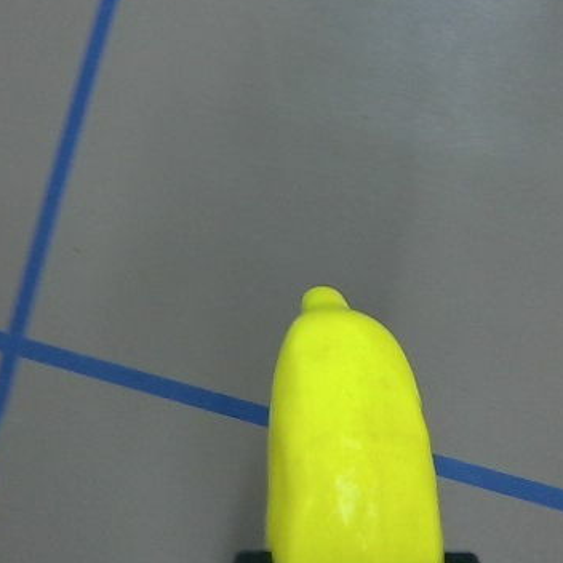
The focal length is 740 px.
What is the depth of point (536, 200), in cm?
38.6
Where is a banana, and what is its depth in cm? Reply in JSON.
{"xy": [352, 512], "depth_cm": 14.9}
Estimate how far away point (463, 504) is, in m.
0.369
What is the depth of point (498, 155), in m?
0.391
